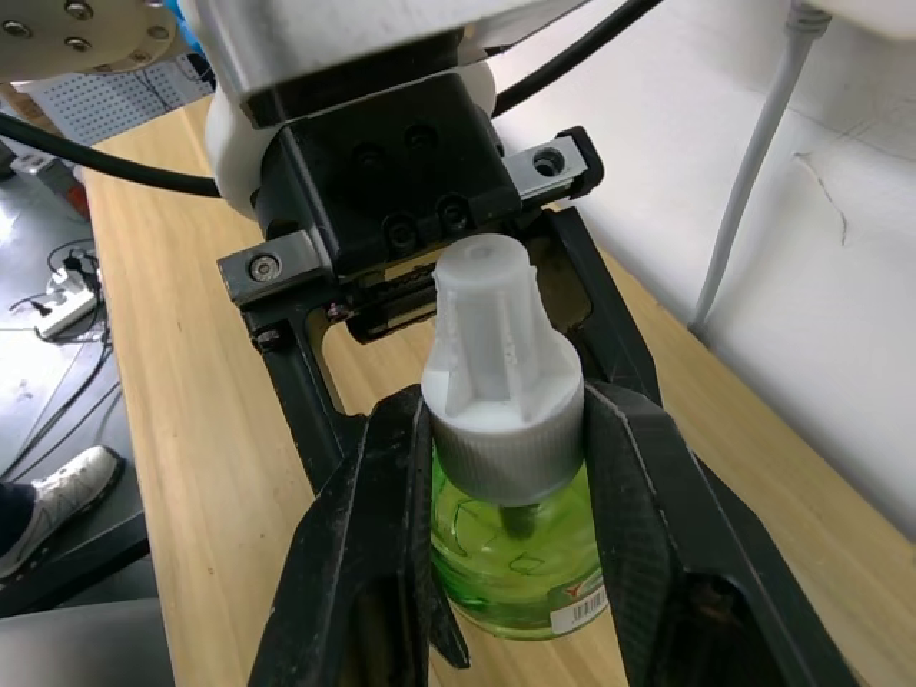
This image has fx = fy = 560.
In terms of width, is the white cap @ [504, 392] larger than 5.9 cm? (Y/N)

N

Direction in the image for moving the small green liquid bottle to the white cap @ [504, 392]? Answer up or down.

up

